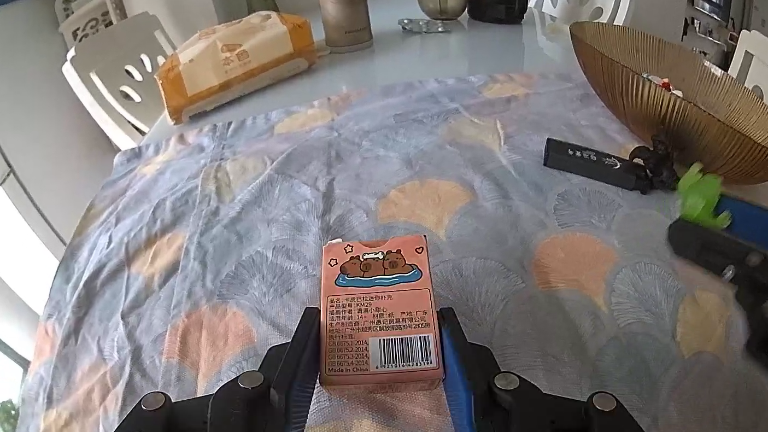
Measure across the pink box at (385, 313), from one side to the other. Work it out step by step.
Real size: about 3.9 cm
Opposite edges: (321, 313), (435, 313)
Size in pixels = 435 - 321 = 114 px
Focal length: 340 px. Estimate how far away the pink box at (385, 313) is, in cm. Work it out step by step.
Depth = focal length * real size / size in pixels = 340 * 3.9 / 114 = 11.6 cm
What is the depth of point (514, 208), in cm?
18.3
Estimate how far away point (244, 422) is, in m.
0.062
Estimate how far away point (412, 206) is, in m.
0.192
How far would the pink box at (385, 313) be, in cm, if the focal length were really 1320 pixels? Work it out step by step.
Depth = focal length * real size / size in pixels = 1320 * 3.9 / 114 = 45.2 cm
